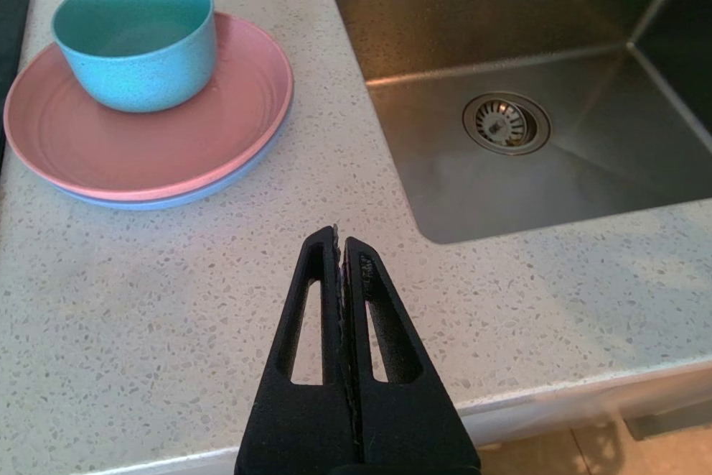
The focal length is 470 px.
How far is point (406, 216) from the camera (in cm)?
31.3
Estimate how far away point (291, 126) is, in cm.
35.7
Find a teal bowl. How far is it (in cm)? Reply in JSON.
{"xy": [153, 60], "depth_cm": 31.1}
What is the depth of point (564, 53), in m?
0.672
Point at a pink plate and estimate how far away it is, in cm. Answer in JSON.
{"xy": [115, 155], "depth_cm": 34.6}
